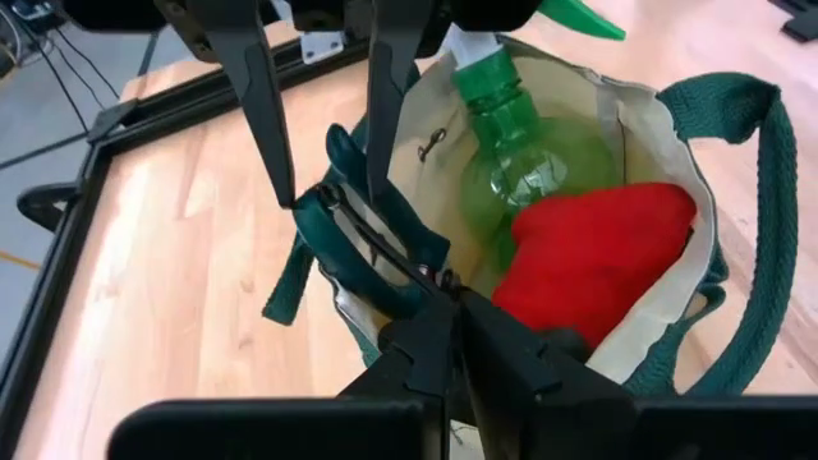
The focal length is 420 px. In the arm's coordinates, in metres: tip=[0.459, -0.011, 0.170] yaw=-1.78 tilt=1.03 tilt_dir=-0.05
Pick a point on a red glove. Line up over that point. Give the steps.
Red glove: pixel (601, 240)
Where the gripper would land: (507, 439)
Gap right in the image ≈ 0.052 m
Gap up in the image ≈ 0.041 m
Image right, in the arm's axes = (cos(yaw), sin(yaw)) = (cos(-1.78), sin(-1.78)) = (-0.208, -0.978)
Image up, in the arm's axes = (-sin(yaw), cos(yaw)) = (0.978, -0.208)
Move = gap right · image right + gap up · image up = 0.052 · (-0.208, -0.978) + 0.041 · (0.978, -0.208) = (0.029, -0.059) m
Goal = tip + move = (0.459, -0.011) + (0.029, -0.059) = (0.488, -0.070) m
Length of the move = √(0.029² + (-0.059)²) = 0.066 m
Lined up to begin with (within 0.02 m)? 0.066 ≥ 0.02, so no
